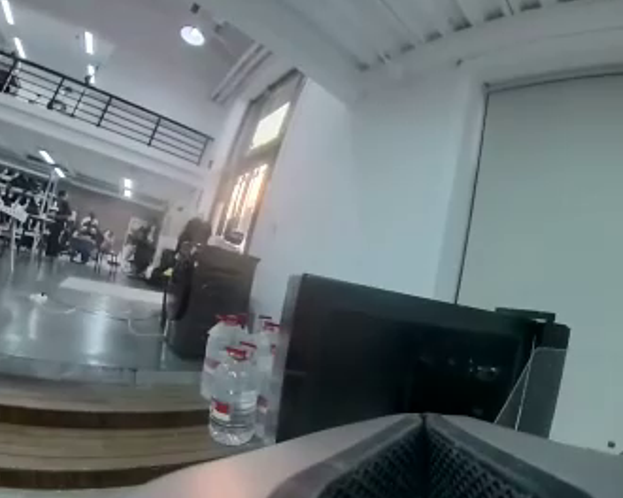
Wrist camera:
Question: The fridge seen at [386, 355] is how far from the camera?
1: 4.2 feet 2: 0.6 feet 3: 1.1 feet 4: 2.2 feet
Answer: 3

Question: how far is the fridge seen at [386, 355] from the spot at [525, 185] in real life
1: 2.7 feet 2: 5.2 feet
Answer: 2

Question: What depth would a depth sensor at the camera report for the spot at [303, 331]?
1: 1.1 feet 2: 2.2 feet 3: 0.6 feet
Answer: 1

Question: Range to the spot at [508, 117]?
1: 5.0 feet 2: 3.4 feet
Answer: 1

Question: From the camera's viewpoint, is the spot at [180, 108] closer in than the spot at [516, 33]?
1: No 2: Yes
Answer: 1

